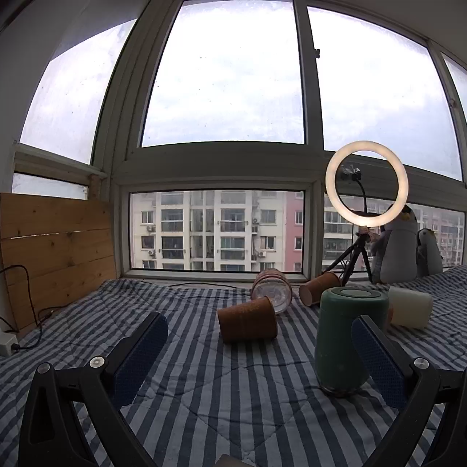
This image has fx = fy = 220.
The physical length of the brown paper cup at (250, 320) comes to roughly 8.4 cm.
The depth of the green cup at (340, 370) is 19.6 cm.
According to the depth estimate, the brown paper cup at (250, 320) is 32.3 cm from the camera.
